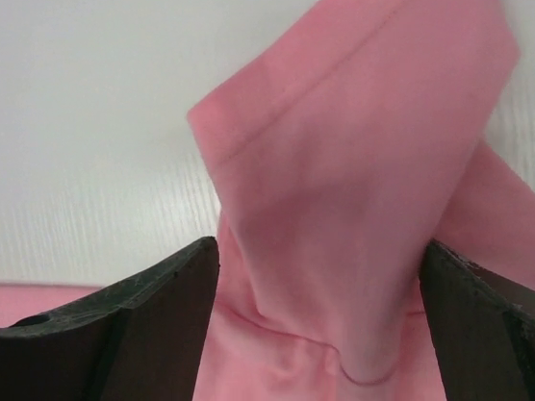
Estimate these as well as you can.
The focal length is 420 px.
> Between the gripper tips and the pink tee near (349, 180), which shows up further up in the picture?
The pink tee near (349, 180) is further up in the picture.
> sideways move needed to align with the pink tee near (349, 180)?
Best guess: 1.2 cm to the right.
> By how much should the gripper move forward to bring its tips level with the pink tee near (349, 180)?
Roughly 2.2 cm.
